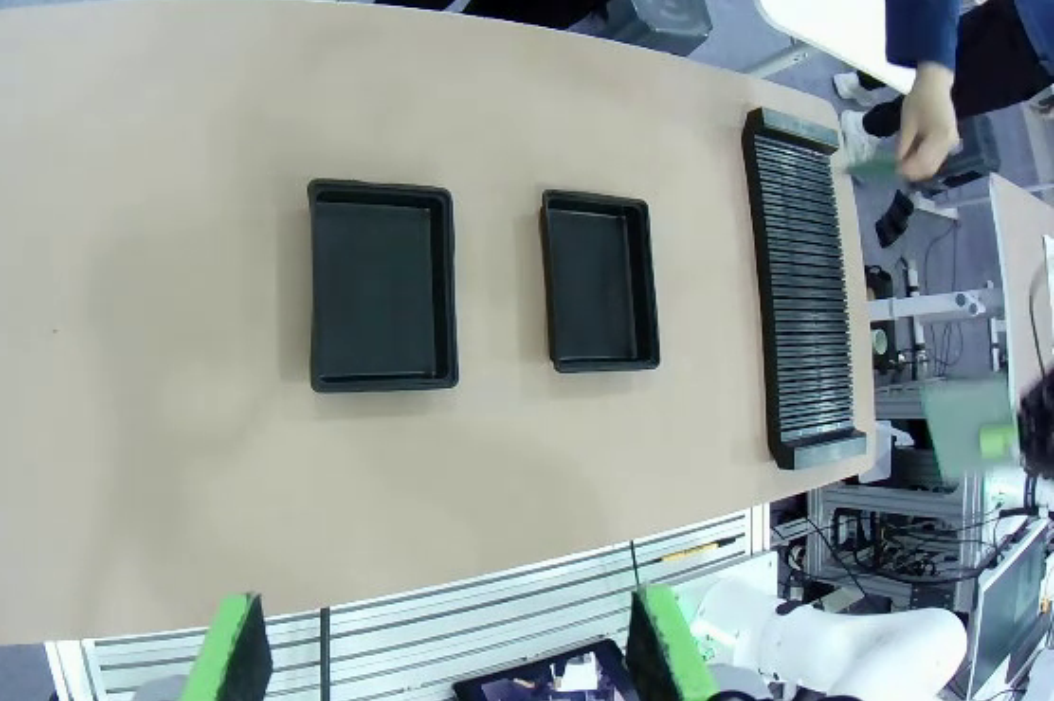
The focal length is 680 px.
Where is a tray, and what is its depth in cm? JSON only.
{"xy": [381, 235], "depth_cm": 63.2}
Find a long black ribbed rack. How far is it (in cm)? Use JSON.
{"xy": [799, 252], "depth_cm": 83.5}
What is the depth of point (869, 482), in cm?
183.9
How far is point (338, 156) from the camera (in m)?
0.617
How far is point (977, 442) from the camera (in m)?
0.457
